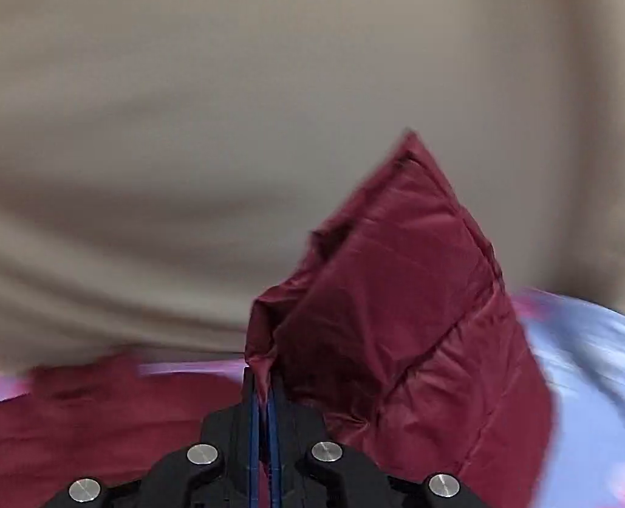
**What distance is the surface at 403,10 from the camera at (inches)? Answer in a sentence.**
The camera is separated from the surface at 403,10 by 11.7 inches.

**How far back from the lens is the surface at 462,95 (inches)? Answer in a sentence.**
The camera is separated from the surface at 462,95 by 13.6 inches.

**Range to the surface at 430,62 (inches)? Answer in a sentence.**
The surface at 430,62 appears at a camera distance of 12.8 inches.

